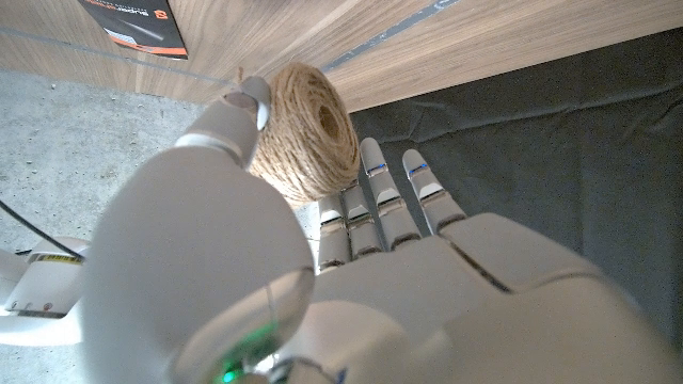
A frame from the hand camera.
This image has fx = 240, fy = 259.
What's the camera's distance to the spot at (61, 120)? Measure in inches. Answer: 20.0in
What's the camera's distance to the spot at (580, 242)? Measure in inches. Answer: 14.5in
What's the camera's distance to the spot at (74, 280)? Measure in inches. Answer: 8.6in
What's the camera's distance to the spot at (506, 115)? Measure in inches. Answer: 17.2in
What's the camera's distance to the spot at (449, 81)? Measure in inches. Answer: 19.0in
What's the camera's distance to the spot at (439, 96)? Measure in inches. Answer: 21.2in
